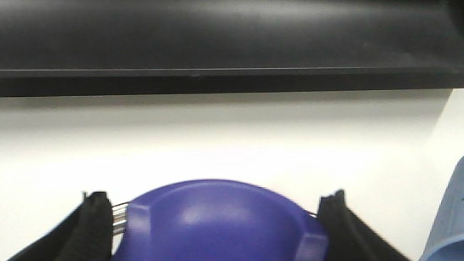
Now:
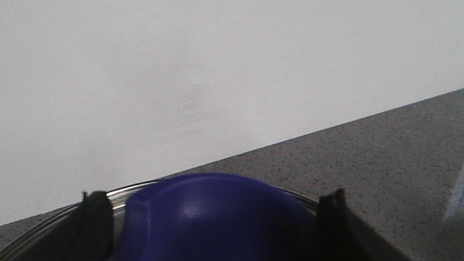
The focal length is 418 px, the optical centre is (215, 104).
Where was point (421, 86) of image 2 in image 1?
out of view
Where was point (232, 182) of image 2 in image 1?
moved
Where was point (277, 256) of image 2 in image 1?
moved
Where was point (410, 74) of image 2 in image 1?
out of view
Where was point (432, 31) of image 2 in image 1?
out of view
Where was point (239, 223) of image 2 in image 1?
moved
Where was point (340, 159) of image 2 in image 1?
out of view
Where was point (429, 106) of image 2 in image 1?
out of view
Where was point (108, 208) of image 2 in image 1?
on the gripper
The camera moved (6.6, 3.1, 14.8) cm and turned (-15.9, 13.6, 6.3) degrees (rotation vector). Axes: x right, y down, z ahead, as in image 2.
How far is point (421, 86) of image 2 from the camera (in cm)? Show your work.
Match in image 1: out of view, so can't triangulate
Depth ≈ 54.9 cm
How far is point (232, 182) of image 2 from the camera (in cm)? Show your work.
Match in image 1: it moved, so can't triangulate
Depth ≈ 12.6 cm
